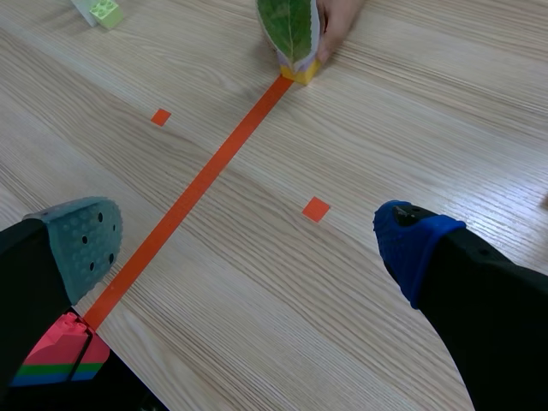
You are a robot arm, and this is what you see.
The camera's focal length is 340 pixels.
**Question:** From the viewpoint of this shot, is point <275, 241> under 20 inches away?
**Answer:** Yes.

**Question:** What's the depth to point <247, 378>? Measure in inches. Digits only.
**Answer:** 10.5

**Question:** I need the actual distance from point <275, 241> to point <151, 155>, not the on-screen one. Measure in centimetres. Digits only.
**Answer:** 17.6

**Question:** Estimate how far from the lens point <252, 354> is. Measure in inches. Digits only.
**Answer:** 10.8

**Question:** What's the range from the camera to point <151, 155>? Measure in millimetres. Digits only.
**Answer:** 371

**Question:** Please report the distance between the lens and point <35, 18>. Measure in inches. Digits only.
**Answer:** 20.6

